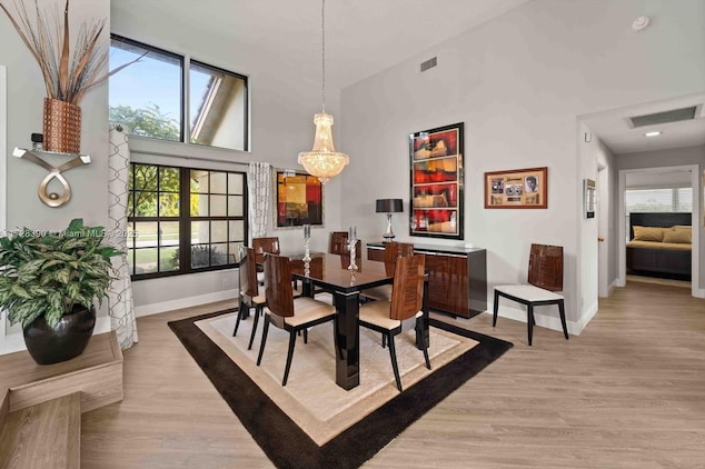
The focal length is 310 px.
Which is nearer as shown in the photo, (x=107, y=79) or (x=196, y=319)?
(x=107, y=79)

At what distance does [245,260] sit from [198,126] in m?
2.62

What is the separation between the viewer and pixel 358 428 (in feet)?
6.25

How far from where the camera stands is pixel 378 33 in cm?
430

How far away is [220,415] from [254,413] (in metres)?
0.22

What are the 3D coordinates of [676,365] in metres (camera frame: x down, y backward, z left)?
(1.13, -2.69, -2.81)

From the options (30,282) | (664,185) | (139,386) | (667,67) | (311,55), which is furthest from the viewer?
(664,185)

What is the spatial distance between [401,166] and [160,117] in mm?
3615

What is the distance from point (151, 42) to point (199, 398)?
4.48 metres

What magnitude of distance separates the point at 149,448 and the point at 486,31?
17.4 ft

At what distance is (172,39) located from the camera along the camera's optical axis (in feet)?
13.9

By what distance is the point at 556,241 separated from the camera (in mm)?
3545

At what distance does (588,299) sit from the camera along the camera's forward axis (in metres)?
3.85

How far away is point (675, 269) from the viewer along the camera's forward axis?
5.69m

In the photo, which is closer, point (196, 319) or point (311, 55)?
point (196, 319)

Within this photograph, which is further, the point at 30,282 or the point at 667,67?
the point at 667,67

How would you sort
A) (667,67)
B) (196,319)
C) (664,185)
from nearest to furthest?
(667,67), (196,319), (664,185)

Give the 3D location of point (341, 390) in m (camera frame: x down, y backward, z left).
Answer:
(1.16, -2.31, 0.08)

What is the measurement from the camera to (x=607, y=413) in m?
2.05

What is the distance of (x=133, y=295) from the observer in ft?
13.1

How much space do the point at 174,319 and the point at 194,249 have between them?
1093 millimetres

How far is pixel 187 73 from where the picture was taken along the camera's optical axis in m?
4.45

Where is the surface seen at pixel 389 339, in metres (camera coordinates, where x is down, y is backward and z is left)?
(0.80, -2.34, -0.28)
